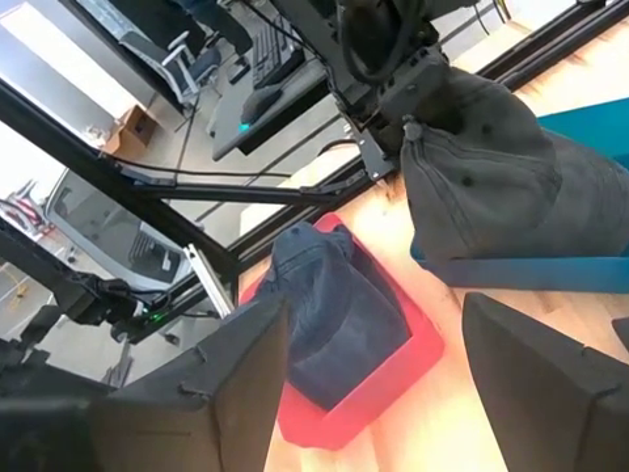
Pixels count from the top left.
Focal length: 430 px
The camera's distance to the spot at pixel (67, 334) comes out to 3.64 m.
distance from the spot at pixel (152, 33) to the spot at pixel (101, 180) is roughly 4.31 m
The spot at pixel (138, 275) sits 1.87 m from the camera.
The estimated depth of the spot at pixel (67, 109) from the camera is 4.83 m.
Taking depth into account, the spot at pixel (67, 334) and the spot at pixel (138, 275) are 2.29 m apart.
